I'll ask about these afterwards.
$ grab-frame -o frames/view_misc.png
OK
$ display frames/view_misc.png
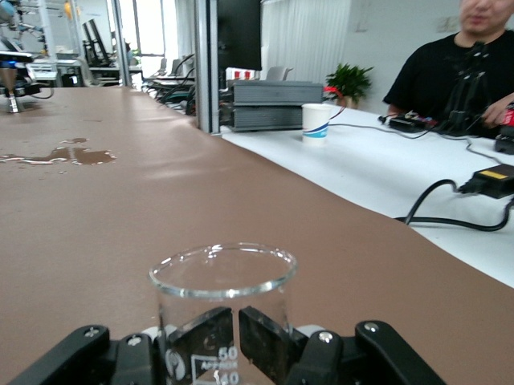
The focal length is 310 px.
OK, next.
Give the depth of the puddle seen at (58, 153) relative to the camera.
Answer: 0.552 meters
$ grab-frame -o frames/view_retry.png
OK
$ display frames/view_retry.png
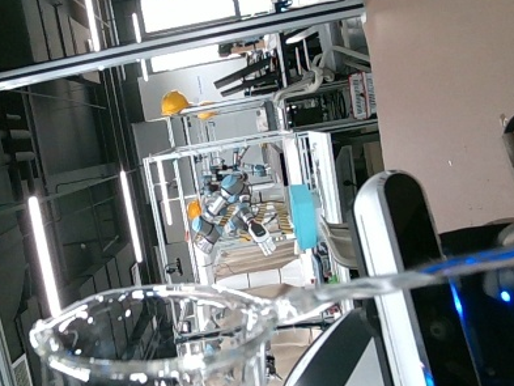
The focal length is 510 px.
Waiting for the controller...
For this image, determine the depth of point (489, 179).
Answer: 0.771 meters
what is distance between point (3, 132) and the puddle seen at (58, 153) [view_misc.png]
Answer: 0.253 meters
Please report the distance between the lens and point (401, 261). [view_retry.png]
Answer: 0.194 meters
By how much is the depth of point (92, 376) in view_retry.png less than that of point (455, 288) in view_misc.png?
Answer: 0.164 meters
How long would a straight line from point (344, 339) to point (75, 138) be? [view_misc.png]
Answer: 0.708 meters
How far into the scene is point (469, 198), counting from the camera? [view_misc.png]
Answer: 0.456 meters
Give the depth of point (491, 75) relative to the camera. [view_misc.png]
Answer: 0.971 meters
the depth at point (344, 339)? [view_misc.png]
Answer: 0.113 meters
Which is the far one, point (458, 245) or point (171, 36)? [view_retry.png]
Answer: point (171, 36)
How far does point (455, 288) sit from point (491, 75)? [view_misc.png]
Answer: 1.019 meters
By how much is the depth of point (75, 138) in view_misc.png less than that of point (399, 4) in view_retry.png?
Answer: 0.367 meters
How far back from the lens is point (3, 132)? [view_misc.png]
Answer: 0.683 meters
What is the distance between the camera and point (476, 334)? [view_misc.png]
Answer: 0.213 meters
